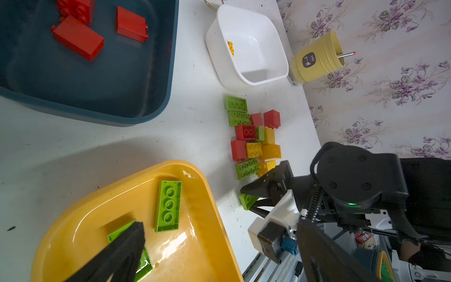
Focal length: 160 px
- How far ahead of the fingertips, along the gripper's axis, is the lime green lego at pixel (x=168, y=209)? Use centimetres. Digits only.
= 10.3
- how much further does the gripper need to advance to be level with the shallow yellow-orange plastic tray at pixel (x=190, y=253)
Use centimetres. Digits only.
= 8.6
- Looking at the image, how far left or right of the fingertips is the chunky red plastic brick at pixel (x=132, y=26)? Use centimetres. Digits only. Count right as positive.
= -13.4
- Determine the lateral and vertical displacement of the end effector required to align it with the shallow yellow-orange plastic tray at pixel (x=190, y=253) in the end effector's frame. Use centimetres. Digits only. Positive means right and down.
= [-4.9, 17.2]
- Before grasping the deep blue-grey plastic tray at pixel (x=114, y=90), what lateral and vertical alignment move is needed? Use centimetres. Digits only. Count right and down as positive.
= [-14.9, -4.5]
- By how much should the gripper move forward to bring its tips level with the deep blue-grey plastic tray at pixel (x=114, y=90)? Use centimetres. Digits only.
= 16.9
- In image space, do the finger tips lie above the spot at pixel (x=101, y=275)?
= yes
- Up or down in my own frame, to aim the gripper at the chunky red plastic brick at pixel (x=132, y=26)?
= up
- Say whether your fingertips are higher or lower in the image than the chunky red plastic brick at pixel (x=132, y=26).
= lower
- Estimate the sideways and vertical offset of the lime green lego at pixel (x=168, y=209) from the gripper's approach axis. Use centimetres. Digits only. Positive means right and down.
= [-7.7, 10.0]
